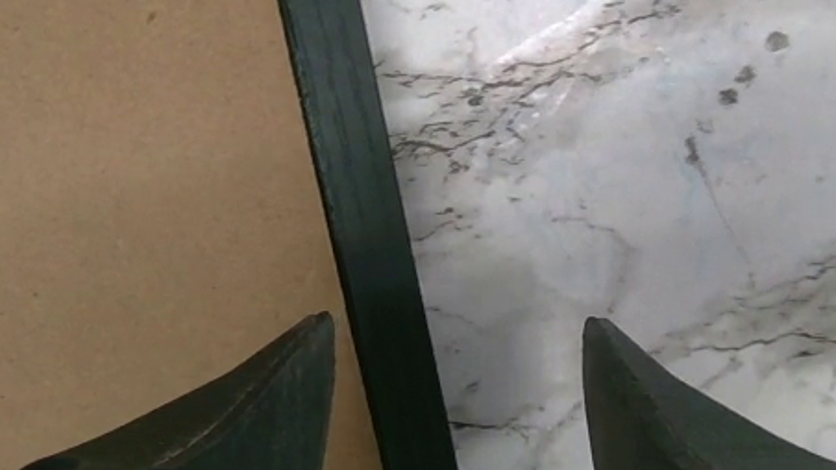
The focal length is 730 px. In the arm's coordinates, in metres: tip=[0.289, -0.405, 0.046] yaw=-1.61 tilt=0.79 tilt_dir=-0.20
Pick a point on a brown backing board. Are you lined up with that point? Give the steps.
Brown backing board: pixel (108, 215)
Going straight down, the gripper lands at: (444, 307)
Gap right in the image ~ -0.075 m
Gap up in the image ~ 0.023 m
Image right, in the arm's axes = (cos(yaw), sin(yaw)) = (cos(-1.61), sin(-1.61)) = (-0.039, -0.999)
Image up, in the arm's axes = (-sin(yaw), cos(yaw)) = (0.999, -0.039)
Move = gap right * image right + gap up * image up = -0.075 * (-0.039, -0.999) + 0.023 * (0.999, -0.039) = (0.026, 0.074) m
Goal = tip + move = (0.289, -0.405) + (0.026, 0.074) = (0.315, -0.331) m
Distance to move = sqrt(0.026**2 + 0.074**2) = 0.078 m
Lined up (within 0.02 m)? 0.078 >= 0.02, so no
